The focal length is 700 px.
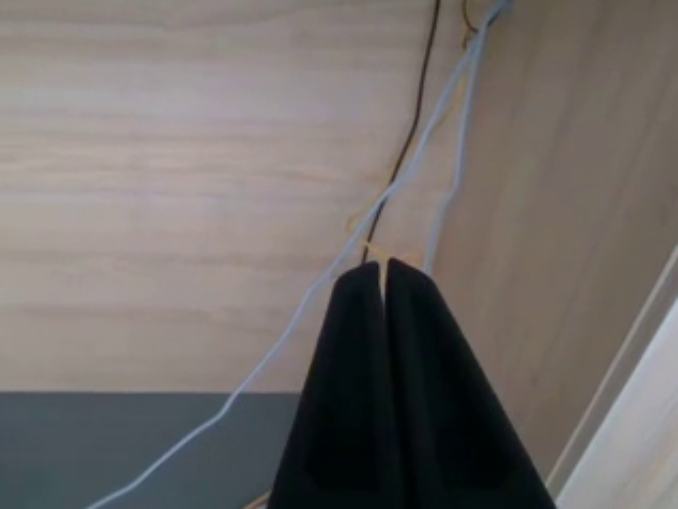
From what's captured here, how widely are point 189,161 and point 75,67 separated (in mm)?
164

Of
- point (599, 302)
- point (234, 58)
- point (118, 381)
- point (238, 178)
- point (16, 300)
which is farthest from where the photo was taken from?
point (118, 381)

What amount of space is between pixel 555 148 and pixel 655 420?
0.22 metres

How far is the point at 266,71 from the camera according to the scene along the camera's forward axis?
0.81 m

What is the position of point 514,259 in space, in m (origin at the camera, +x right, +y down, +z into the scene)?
(0.163, 0.006, 0.667)

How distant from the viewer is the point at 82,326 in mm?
1075

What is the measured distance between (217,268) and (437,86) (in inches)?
15.57

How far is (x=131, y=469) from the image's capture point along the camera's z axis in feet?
3.54

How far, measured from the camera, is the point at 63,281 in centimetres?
101.4

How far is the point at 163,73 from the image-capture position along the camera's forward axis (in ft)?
2.67

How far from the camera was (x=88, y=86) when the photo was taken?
0.82 metres

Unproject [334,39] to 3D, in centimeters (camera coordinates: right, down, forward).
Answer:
(-0.4, -22.9, 79.2)

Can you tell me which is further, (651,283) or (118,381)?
(118,381)

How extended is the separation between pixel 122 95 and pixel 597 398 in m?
0.61

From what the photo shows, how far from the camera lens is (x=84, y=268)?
99.9 cm

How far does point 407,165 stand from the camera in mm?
892

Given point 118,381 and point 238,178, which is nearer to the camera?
point 238,178

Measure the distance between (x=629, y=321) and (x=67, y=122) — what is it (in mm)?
669

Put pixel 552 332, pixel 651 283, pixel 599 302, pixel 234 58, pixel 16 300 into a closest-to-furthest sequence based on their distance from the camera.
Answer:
1. pixel 651 283
2. pixel 599 302
3. pixel 552 332
4. pixel 234 58
5. pixel 16 300

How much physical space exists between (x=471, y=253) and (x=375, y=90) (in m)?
0.21

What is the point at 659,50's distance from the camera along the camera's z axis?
0.44 meters

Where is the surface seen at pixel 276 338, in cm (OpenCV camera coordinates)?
(-9.5, 13.3, 110.2)

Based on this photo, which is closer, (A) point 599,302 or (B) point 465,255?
(A) point 599,302
